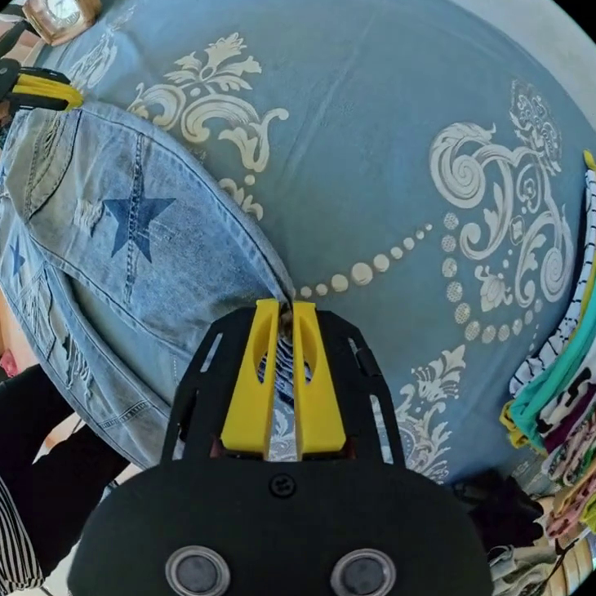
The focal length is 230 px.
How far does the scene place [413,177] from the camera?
16.4cm

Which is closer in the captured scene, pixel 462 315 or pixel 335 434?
pixel 335 434

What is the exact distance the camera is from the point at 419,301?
0.185 meters

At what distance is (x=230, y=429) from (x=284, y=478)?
0.075ft

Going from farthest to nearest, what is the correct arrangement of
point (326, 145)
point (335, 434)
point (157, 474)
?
point (326, 145), point (335, 434), point (157, 474)

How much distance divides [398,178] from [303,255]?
0.103m

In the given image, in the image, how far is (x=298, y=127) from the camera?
0.522 ft

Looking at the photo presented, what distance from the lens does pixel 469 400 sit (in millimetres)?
200

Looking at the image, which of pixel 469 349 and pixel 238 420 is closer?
pixel 238 420

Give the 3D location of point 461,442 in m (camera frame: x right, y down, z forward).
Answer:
(0.213, 0.177, 0.212)

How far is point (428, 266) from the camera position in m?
0.178

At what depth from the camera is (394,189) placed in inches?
6.66

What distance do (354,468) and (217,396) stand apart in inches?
1.86

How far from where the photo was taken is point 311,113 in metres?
0.155

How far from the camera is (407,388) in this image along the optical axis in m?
0.202

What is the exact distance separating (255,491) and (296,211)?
0.177m

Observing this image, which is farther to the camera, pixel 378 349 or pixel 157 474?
pixel 378 349

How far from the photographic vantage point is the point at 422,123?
0.502 feet

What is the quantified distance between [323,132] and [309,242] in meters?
0.094

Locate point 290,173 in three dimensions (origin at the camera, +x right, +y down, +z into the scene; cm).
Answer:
(-0.5, -10.0, 16.9)

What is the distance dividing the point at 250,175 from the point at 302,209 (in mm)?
52

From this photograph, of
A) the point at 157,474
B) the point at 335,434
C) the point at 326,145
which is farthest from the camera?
the point at 326,145

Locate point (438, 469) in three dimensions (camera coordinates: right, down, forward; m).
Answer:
(0.199, 0.230, 0.225)
